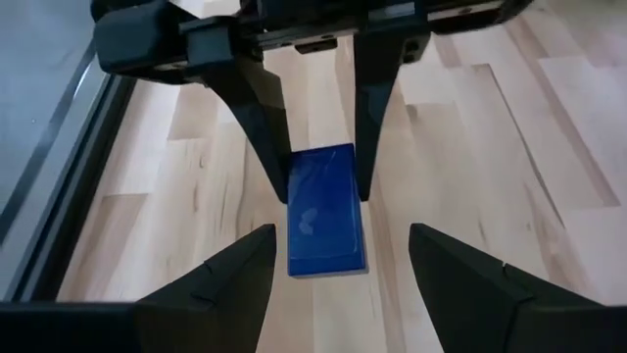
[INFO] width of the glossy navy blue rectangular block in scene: 0.033 meters
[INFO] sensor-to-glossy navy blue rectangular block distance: 0.140 meters
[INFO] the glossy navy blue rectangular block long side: 0.060 meters
